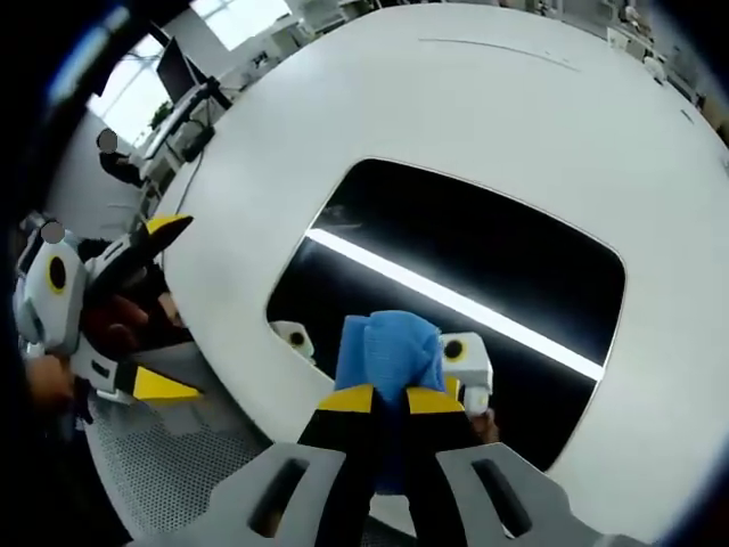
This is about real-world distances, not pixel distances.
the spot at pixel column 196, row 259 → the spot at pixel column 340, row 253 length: 21.5 centimeters
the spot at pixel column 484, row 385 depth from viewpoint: 11.2 centimeters
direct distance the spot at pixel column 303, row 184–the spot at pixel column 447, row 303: 17.0 centimeters
